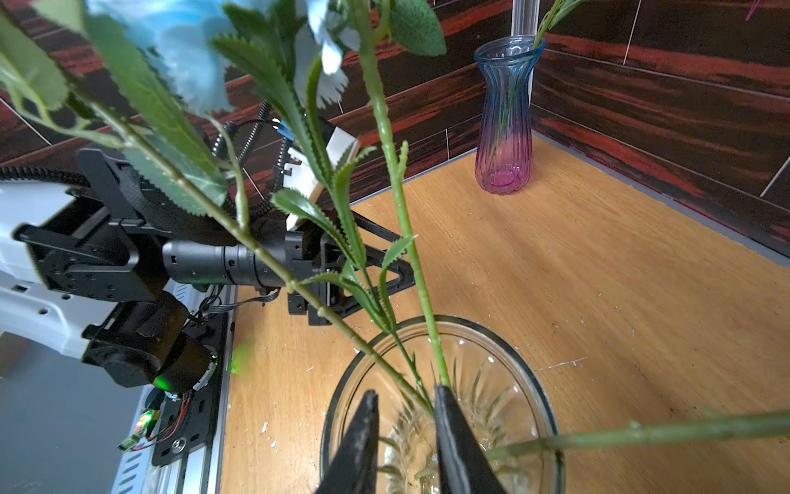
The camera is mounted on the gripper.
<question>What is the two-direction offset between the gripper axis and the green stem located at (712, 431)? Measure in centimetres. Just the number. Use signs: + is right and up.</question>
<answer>(28, -17)</answer>
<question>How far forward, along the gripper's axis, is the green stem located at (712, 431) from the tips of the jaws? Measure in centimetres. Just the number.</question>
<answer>9</answer>
